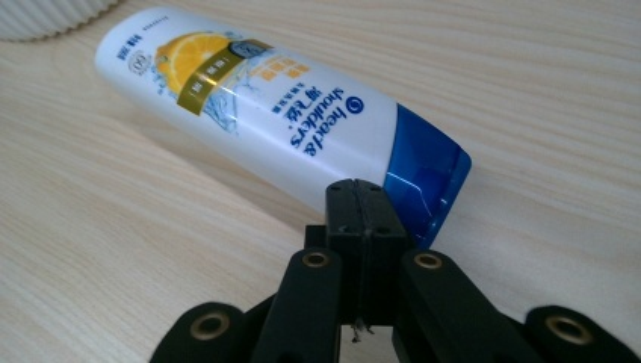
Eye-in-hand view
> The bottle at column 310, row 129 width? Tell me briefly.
The span of the bottle at column 310, row 129 from edge to edge is 5.1 cm.
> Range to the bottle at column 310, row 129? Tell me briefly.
The camera sees the bottle at column 310, row 129 at a depth of 11.9 cm.
